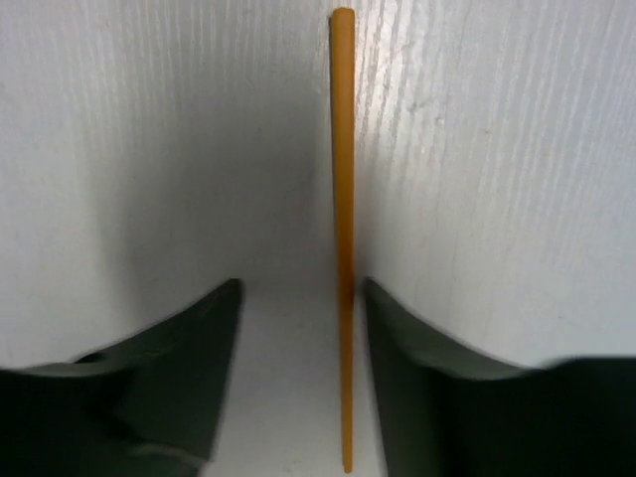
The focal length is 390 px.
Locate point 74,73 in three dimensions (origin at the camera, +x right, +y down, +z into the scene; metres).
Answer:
(-0.078, -0.054, 0.122)

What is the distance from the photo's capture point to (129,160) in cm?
13.2

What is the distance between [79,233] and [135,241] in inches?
0.80

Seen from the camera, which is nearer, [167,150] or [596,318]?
[167,150]

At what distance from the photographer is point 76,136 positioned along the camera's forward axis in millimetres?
129

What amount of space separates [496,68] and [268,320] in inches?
4.73

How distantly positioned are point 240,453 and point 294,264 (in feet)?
0.320

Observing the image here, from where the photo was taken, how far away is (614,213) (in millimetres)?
142

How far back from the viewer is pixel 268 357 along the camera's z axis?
16.0 centimetres

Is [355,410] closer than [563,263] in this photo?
No

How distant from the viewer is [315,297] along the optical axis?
0.496ft

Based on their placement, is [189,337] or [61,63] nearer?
[189,337]

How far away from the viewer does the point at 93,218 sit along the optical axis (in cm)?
13.8

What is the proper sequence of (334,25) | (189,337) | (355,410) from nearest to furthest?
1. (189,337)
2. (334,25)
3. (355,410)

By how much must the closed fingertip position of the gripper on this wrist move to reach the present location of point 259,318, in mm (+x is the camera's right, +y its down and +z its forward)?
(-17, 13, 4)

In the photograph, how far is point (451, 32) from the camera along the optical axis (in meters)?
0.121

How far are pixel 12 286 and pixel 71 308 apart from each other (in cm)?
2.2

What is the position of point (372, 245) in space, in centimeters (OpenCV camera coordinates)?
(2.0, 0.1, 14.5)

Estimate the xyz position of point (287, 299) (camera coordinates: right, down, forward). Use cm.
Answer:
(-1.2, 2.1, 15.1)

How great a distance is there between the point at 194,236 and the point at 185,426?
0.245ft

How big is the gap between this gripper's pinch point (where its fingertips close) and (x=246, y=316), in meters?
0.025

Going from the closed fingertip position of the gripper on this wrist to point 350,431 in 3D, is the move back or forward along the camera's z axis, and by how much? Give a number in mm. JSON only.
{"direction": "forward", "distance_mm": 24}

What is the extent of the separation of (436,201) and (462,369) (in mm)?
84

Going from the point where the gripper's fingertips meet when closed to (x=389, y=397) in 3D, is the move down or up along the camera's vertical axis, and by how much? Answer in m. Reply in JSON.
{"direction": "down", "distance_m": 0.019}

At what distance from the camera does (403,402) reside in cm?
7.4

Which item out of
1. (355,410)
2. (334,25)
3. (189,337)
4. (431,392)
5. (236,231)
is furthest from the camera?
(355,410)

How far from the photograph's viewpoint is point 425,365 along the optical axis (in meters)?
0.069
